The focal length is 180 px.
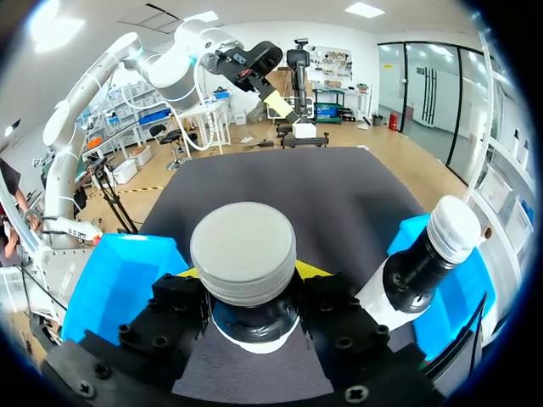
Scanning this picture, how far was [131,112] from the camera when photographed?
3.175 metres

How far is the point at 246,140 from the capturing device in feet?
9.217

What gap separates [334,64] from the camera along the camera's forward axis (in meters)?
2.983

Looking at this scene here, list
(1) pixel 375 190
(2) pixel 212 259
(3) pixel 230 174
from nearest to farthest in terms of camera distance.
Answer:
(2) pixel 212 259 < (1) pixel 375 190 < (3) pixel 230 174

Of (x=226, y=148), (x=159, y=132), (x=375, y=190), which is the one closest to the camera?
(x=375, y=190)

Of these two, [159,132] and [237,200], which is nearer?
[237,200]

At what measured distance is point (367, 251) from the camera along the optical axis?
259 millimetres

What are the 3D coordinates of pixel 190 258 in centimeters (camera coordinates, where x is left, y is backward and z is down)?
(12.1, -27.7, 10.2)

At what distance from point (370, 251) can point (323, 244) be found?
0.284 ft

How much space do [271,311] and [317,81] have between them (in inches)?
173.60

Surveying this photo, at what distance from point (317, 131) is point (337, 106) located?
1.065 m

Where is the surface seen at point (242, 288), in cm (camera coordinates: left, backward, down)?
(0.7, -6.3, 3.5)

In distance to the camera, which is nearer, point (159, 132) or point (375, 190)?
point (375, 190)

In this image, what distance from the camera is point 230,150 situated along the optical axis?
256.4 cm

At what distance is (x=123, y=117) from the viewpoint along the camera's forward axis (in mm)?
3190

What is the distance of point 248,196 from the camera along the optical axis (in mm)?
403

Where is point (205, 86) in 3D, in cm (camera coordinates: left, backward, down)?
(123.3, -327.3, -249.5)

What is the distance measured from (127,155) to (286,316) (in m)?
3.736

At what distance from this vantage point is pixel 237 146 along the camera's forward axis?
2.643 meters

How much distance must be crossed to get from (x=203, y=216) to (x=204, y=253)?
0.307m

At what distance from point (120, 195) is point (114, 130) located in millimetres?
1225

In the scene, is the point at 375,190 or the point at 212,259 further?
the point at 375,190

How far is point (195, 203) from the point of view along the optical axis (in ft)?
1.295
